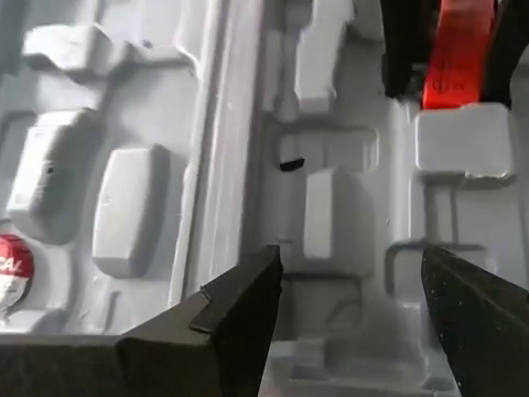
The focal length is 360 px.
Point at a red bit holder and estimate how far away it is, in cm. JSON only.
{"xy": [455, 66], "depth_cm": 11.6}
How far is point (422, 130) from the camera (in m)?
0.111
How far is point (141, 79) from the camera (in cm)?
13.9
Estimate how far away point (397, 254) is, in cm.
10.9
